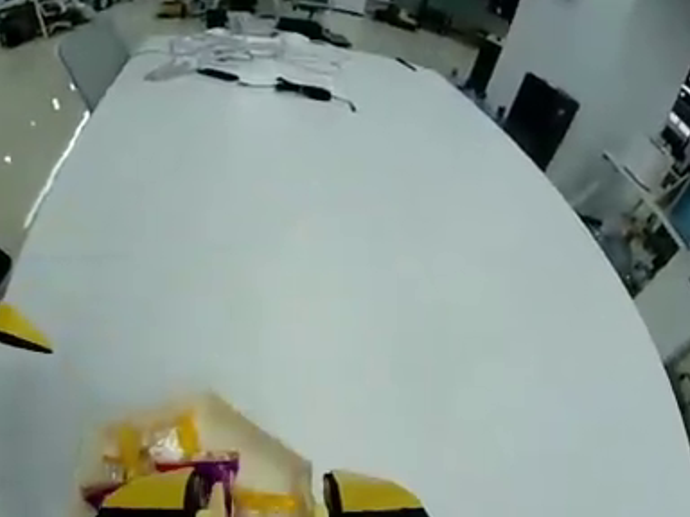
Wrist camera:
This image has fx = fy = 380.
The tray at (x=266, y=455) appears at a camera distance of 0.29 m.
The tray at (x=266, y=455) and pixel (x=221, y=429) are 0.05 m apart.
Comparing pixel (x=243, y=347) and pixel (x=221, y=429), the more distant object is pixel (x=243, y=347).
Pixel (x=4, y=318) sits 0.18 m from the camera.
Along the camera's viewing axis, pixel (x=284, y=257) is 0.48 m out.
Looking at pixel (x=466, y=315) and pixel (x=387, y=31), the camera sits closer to pixel (x=466, y=315).
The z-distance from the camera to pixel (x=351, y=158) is 0.70 m.
